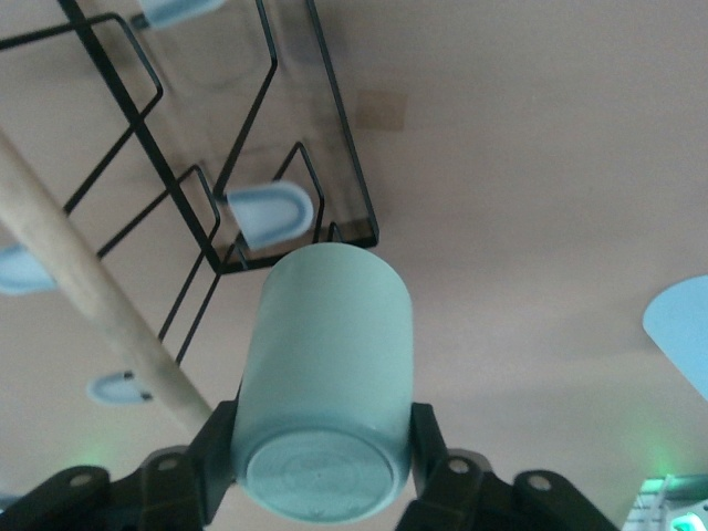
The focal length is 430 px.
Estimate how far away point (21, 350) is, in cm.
42.1
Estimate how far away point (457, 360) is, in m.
0.395
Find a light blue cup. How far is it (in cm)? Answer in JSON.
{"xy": [321, 448], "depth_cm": 12.4}
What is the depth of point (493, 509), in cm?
10.3
